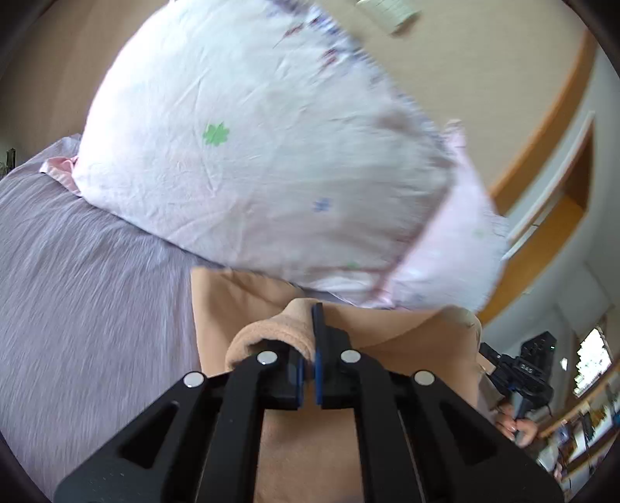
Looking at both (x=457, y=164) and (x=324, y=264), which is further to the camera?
(x=457, y=164)

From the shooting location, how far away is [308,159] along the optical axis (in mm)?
215

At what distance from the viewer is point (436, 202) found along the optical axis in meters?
0.343

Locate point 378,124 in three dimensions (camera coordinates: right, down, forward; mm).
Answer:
(74, -140, 227)

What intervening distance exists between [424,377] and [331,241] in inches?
8.76

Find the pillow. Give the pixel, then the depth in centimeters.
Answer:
(252,154), 19.6 centimeters

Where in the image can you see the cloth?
[229, 306]

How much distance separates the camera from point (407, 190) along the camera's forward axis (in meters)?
0.292

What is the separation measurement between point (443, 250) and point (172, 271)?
0.432 m

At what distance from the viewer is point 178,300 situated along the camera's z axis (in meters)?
0.197

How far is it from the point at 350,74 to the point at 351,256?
8.83 inches

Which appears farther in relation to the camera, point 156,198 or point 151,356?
point 156,198

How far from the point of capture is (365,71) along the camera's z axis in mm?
198

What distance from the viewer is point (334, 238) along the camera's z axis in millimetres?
280

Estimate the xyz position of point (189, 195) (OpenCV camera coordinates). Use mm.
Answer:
(-114, -53, 196)

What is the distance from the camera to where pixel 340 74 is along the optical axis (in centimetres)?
19.1

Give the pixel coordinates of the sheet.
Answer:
(85, 294)

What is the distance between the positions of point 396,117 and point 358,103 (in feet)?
0.189

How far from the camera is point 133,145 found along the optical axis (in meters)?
0.159

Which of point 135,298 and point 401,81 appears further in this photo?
point 401,81
